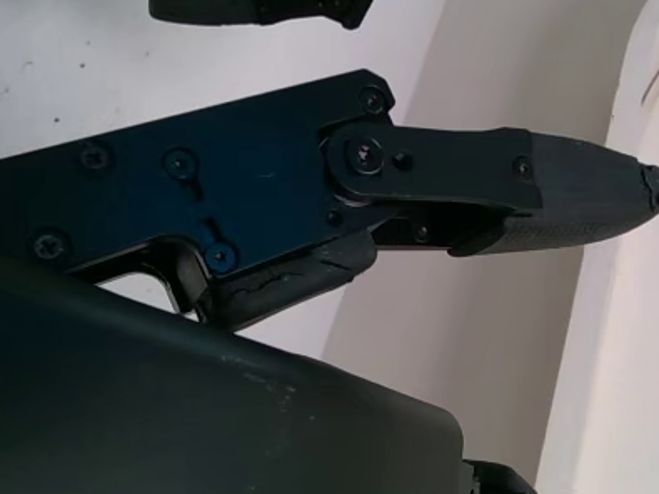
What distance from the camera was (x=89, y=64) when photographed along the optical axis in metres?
0.338

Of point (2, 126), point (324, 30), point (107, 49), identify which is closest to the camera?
point (2, 126)

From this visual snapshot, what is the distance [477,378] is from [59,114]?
803mm

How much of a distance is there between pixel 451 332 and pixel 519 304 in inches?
4.64

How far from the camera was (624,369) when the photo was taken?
0.883m

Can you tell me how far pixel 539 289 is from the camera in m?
1.006

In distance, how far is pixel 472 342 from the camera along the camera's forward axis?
101.8cm

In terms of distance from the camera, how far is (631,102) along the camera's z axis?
0.833m

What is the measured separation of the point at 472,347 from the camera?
1.016m

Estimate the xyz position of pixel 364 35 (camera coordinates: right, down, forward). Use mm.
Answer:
(35, -206, 642)

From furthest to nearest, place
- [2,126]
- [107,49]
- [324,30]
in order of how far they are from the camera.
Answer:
[324,30] > [107,49] > [2,126]

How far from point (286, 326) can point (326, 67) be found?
0.243m

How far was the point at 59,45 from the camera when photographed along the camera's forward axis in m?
0.318

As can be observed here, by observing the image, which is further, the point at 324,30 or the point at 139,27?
the point at 324,30

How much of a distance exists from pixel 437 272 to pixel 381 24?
504 mm

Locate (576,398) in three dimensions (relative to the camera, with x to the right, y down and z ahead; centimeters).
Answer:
(29.7, 18.2, 75.9)

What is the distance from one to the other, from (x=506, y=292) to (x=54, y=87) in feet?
2.716

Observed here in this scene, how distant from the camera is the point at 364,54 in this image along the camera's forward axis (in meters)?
0.653

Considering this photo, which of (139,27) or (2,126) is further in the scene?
(139,27)

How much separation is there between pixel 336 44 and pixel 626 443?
652 millimetres

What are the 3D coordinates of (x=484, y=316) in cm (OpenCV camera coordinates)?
(24.8, 11.1, 102.6)

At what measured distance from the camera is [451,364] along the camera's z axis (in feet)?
3.343
